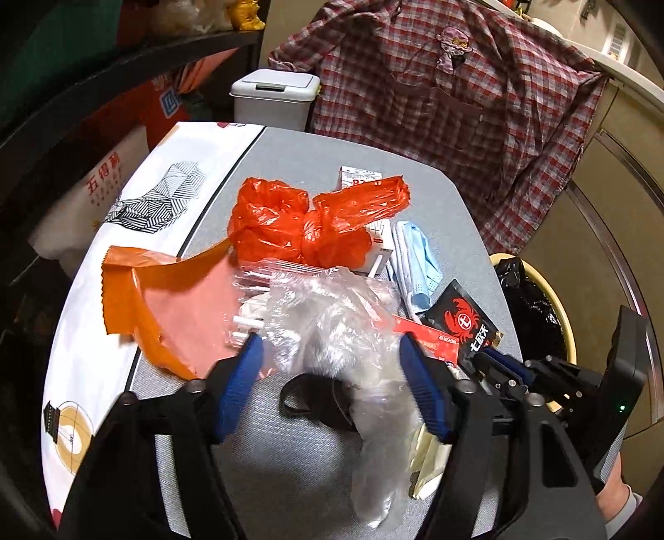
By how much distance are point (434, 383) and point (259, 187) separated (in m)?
0.16

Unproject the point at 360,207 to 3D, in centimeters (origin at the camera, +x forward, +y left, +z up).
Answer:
(17.3, -1.9, 4.4)

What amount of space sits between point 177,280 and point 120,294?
0.05 meters

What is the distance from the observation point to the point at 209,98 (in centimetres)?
56.6

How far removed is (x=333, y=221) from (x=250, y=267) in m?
0.07

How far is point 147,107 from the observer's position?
28.5 cm

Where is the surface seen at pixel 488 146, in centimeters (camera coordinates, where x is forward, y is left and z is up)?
(55.9, -44.0, 35.1)

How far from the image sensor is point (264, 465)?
0.13 m

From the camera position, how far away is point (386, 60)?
52.4 centimetres

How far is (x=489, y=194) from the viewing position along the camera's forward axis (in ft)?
2.02

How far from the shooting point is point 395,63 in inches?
20.69

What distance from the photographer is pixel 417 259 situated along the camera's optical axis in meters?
0.23

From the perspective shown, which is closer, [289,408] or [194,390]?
[194,390]

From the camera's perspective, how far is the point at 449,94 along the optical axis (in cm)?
53.5

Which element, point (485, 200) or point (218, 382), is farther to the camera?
point (485, 200)

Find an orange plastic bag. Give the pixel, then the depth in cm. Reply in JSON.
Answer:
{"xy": [299, 219], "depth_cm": 17.9}

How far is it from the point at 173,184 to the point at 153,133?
0.698 ft

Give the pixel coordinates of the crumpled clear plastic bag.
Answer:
[332,324]

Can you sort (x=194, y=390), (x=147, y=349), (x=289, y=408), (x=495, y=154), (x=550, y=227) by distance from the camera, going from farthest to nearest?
(x=495, y=154)
(x=550, y=227)
(x=289, y=408)
(x=147, y=349)
(x=194, y=390)
